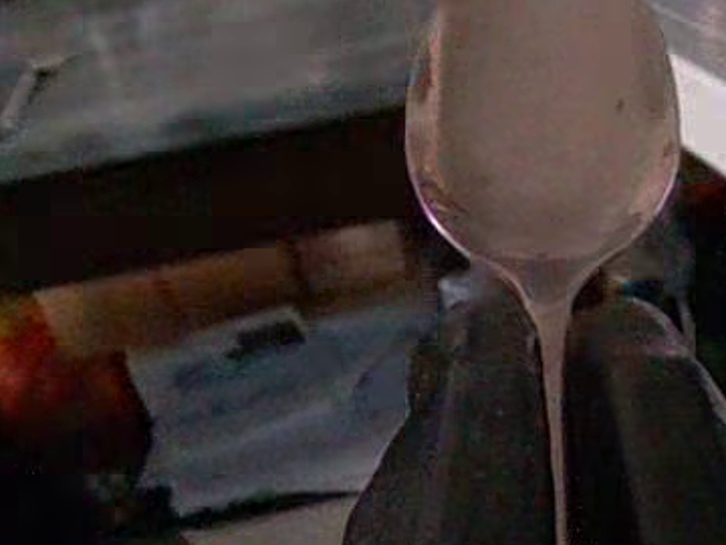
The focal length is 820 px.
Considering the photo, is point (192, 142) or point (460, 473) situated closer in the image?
point (460, 473)

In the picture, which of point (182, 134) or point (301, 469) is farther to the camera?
point (301, 469)

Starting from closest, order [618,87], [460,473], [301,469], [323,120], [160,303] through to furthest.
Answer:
[460,473]
[618,87]
[323,120]
[301,469]
[160,303]

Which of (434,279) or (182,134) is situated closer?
(182,134)

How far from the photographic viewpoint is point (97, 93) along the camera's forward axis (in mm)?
502

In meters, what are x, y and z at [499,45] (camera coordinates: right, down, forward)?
(0.019, -0.032, 0.116)

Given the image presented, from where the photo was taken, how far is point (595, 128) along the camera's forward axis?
0.11m

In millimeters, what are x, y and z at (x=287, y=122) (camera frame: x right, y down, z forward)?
(-38, -77, 435)

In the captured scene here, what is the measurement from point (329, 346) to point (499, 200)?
912mm

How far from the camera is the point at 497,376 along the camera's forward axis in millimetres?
75

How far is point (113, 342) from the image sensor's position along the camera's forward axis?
42.02 inches

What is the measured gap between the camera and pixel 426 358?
0.313 feet

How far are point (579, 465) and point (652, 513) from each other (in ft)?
0.04

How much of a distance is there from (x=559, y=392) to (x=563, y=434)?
0.037 ft

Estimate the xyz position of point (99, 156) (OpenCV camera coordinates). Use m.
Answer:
(-0.132, -0.059, 0.440)

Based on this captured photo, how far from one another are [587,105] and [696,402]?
5.6 cm

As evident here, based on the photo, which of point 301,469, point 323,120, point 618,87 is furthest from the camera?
point 301,469

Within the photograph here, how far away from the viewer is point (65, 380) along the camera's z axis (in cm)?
112.2

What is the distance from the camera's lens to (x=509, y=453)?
0.07 metres

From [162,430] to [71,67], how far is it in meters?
0.51

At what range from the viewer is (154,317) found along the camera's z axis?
1050mm

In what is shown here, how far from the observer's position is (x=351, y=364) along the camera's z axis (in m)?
0.98

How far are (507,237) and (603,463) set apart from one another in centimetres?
4.9
